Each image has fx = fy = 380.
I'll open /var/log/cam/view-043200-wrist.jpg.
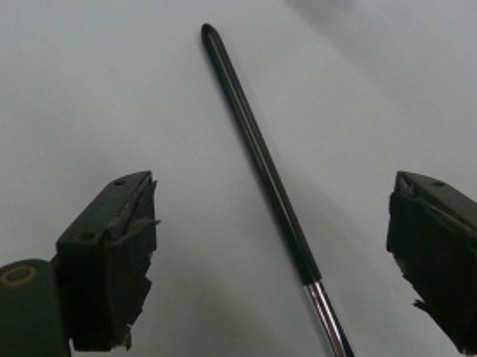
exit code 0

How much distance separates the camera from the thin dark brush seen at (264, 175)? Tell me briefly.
I'd say 0.138 meters.

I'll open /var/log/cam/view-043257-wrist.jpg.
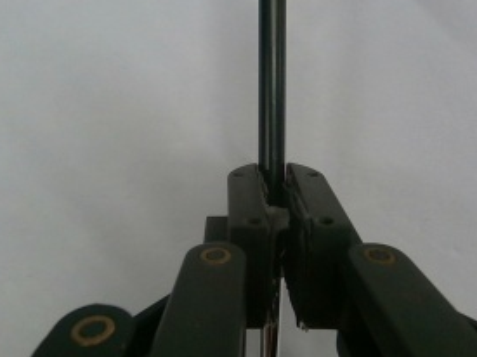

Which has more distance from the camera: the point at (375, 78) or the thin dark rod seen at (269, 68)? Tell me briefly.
The point at (375, 78) is more distant.

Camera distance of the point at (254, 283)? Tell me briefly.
That's 0.076 meters.

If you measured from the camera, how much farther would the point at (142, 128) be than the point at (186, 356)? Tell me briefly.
by 0.096 meters

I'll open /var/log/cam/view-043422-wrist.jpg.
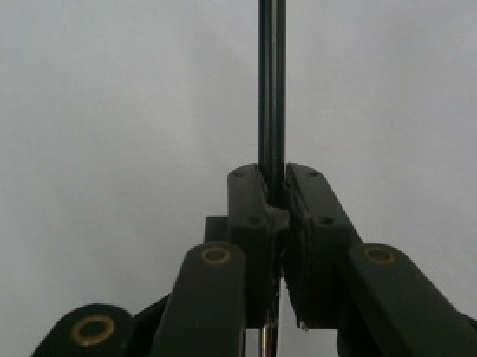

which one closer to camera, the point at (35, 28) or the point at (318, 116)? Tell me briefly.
The point at (318, 116) is nearer the lens.

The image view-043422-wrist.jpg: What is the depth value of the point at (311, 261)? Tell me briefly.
It's about 0.075 meters away.

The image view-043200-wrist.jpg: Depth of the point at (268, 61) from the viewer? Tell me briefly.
It's roughly 0.144 meters from the lens.

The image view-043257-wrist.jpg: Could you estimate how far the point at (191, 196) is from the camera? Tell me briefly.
That's 0.141 meters.

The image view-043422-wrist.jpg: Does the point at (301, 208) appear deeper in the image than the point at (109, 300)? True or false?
false

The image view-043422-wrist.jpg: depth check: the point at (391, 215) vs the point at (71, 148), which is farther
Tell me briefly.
The point at (71, 148) is more distant.

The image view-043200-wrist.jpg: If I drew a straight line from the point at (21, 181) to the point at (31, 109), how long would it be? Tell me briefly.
Roughly 0.027 meters in a straight line.

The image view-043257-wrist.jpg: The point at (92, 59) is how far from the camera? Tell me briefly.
Looks like 0.149 meters.

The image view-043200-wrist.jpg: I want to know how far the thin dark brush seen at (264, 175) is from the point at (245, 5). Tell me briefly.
Roughly 0.067 meters.

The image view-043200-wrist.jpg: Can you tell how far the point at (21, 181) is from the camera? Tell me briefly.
It's about 0.141 meters away.

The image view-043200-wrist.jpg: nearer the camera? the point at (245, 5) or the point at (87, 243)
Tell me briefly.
The point at (87, 243) is nearer.

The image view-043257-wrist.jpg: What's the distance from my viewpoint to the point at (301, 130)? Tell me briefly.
Approximately 0.137 meters.

